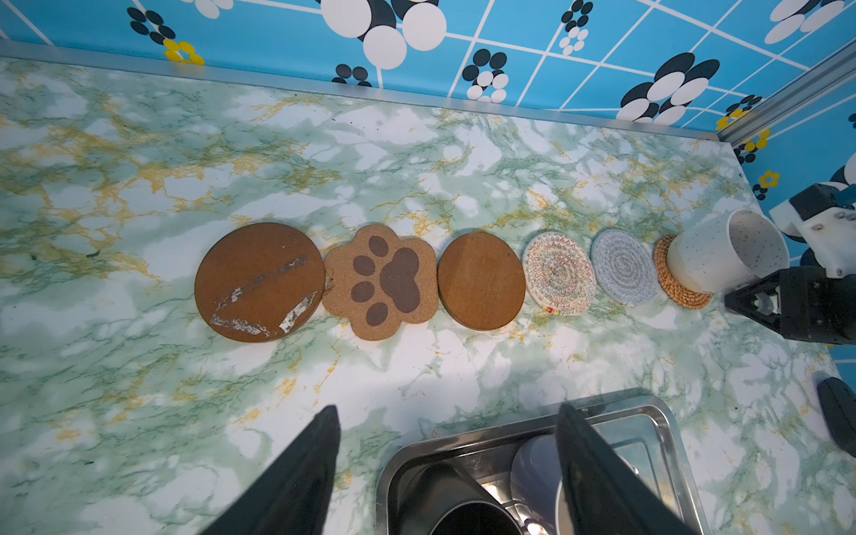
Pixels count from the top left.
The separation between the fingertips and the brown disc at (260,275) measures twenty-seven centimetres.
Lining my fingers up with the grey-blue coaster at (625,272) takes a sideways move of twenty-six centimetres to the right.
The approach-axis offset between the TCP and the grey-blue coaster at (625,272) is thirty centimetres.
